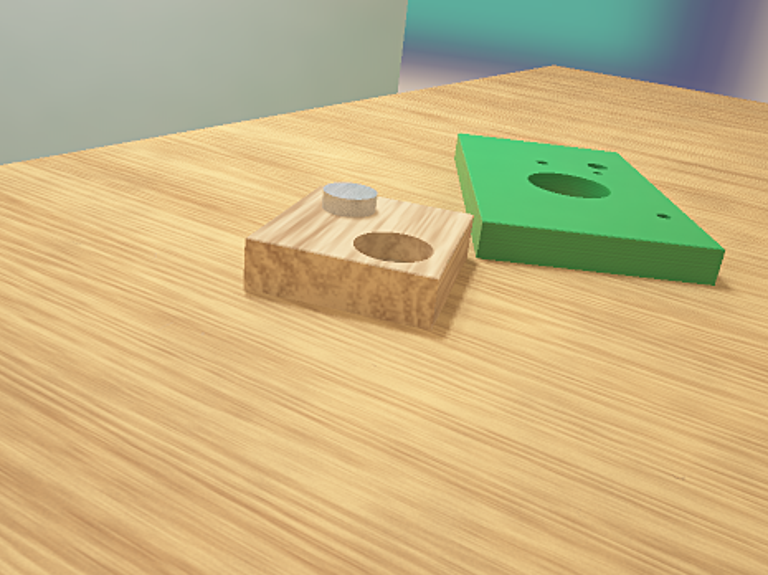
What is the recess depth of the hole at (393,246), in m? Roughly 0.012 meters.
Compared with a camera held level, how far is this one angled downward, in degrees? Roughly 25 deg.
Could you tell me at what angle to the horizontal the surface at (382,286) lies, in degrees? Roughly 90 deg.
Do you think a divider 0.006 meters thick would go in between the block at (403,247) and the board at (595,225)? No.
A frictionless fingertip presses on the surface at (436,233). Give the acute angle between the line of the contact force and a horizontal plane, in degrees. Roughly 90 deg.
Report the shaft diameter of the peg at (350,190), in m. Roughly 0.024 meters.
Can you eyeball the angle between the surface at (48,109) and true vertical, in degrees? Roughly 0 deg.
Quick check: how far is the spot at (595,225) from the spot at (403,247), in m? Roughly 0.103 meters.
